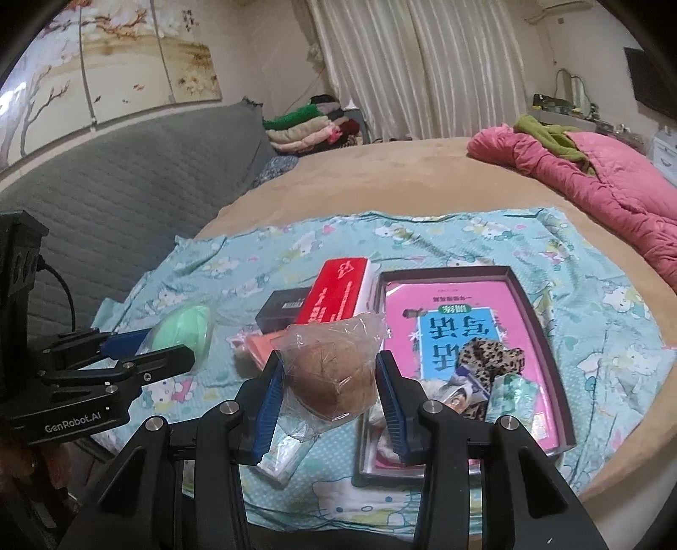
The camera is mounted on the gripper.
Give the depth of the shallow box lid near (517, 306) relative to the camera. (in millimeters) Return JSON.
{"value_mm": 326}

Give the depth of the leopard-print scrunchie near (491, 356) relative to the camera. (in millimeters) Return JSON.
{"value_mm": 247}

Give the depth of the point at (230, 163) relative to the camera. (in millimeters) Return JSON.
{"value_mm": 1240}

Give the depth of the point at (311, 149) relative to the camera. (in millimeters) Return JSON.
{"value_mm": 1775}

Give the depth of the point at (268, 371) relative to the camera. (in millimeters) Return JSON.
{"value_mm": 100}

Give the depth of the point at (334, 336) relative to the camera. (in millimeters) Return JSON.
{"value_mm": 116}

